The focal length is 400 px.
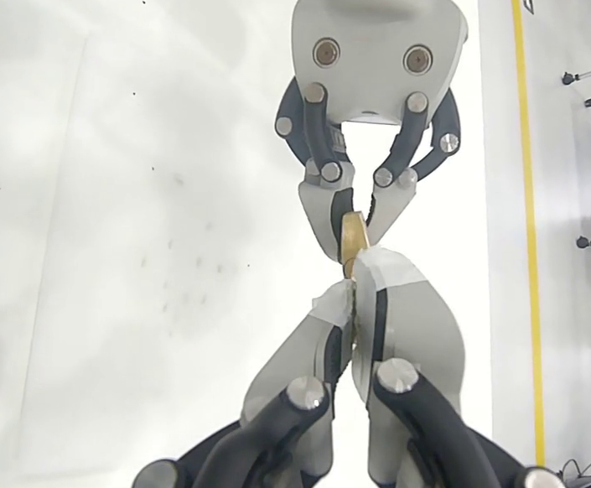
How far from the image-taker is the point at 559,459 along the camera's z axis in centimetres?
189.5

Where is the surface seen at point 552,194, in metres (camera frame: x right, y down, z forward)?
(1.507, -0.300, 2.224)

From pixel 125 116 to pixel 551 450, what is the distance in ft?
7.990

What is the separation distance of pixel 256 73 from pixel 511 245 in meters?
1.892

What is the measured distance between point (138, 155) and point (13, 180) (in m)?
0.080

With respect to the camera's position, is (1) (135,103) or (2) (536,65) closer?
(1) (135,103)

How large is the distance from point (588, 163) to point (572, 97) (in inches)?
18.09

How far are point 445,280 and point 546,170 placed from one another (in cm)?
223.1

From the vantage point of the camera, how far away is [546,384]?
1908 millimetres

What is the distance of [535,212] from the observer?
207.6 cm

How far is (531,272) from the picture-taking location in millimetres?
1972

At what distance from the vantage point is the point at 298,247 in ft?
1.179

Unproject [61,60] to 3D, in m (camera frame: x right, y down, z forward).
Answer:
(-0.156, -0.123, 0.284)

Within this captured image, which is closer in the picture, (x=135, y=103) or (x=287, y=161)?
(x=135, y=103)

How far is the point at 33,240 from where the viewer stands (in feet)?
0.852

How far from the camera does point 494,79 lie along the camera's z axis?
201.1 cm

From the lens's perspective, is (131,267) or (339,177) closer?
(339,177)

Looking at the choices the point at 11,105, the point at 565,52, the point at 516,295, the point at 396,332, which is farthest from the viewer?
the point at 565,52

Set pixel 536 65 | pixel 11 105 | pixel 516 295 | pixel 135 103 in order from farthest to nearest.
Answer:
pixel 536 65, pixel 516 295, pixel 135 103, pixel 11 105

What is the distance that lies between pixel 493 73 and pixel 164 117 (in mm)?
2183

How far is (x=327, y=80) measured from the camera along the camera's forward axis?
18.8 centimetres

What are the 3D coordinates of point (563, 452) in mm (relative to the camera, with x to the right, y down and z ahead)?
(1475, 1135, 1936)

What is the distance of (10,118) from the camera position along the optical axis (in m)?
0.263
